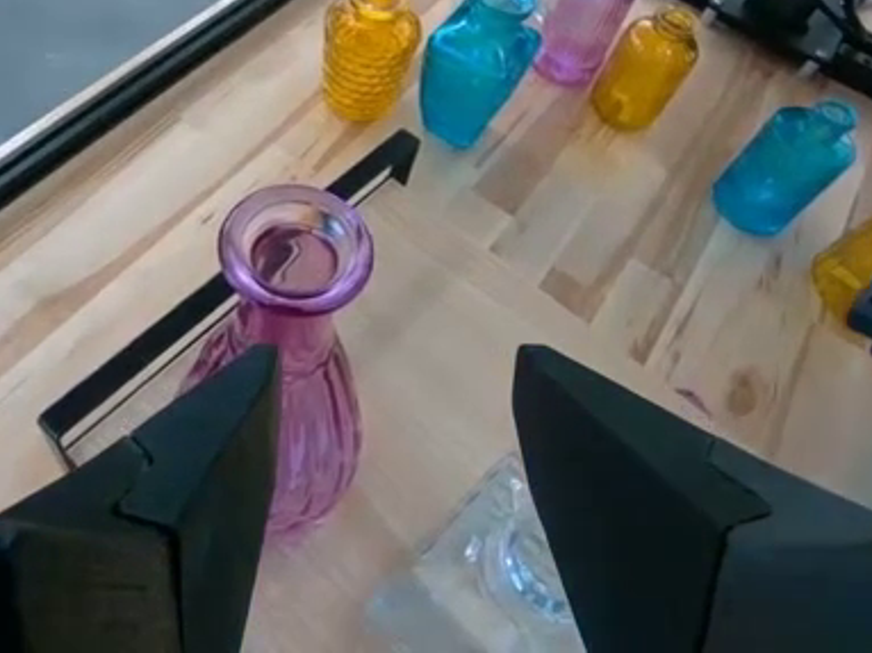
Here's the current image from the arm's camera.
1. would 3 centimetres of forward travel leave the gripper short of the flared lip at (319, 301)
Yes.
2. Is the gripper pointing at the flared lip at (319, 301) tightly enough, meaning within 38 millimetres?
Yes.
